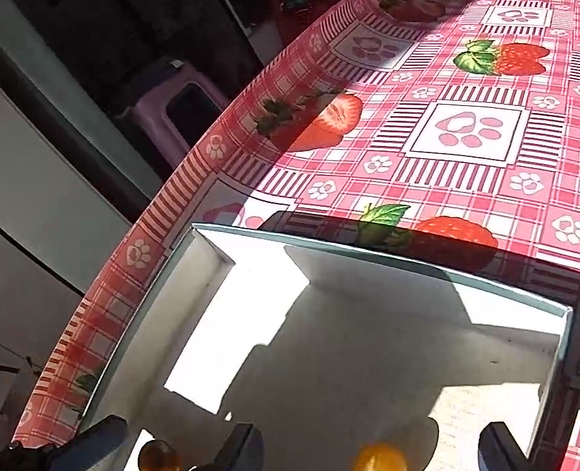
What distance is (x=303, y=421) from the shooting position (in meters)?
0.16

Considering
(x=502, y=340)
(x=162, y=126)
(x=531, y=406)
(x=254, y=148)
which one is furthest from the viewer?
(x=162, y=126)

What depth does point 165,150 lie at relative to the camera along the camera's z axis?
4.234 feet

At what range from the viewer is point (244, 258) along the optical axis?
0.24 m

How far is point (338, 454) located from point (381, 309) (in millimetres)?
70

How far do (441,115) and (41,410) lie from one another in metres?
0.33

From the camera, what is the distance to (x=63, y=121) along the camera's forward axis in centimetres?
99.5

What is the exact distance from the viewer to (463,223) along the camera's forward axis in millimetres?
196

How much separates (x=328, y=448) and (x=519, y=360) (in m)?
0.09

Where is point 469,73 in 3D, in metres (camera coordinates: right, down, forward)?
(0.138, -0.143, 0.291)

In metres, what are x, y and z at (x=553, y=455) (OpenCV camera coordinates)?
(0.097, 0.079, 0.107)

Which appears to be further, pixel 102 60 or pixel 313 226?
pixel 102 60

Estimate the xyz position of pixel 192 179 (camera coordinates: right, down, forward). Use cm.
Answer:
(-6.8, -4.1, 27.0)

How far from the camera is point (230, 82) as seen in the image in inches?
72.54

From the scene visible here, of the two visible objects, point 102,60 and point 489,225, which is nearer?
point 489,225

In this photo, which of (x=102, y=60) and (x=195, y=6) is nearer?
(x=102, y=60)

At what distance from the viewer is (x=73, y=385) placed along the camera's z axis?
0.701 ft

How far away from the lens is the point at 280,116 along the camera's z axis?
0.32 meters

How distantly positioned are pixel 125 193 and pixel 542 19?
1.18 metres

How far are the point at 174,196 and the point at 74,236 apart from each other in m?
1.05

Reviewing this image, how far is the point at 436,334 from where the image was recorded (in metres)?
0.16

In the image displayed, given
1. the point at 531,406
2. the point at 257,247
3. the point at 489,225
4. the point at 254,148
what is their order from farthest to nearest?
the point at 254,148
the point at 257,247
the point at 489,225
the point at 531,406

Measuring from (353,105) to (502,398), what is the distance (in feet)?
0.85
